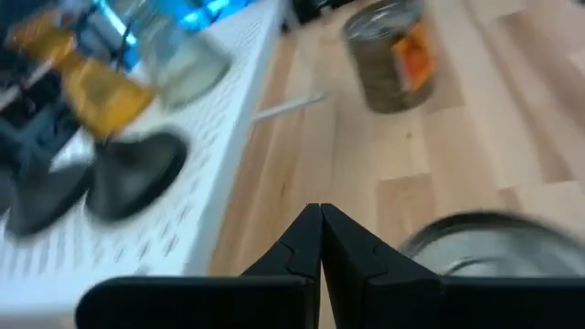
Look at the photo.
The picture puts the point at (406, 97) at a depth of 31.6 centimetres.
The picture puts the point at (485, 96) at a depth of 29.7 centimetres.
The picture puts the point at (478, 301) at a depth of 3.6 centimetres.
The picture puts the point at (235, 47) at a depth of 29.5 centimetres.
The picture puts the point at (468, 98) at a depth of 30.6 centimetres.
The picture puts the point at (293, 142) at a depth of 38.1 centimetres.
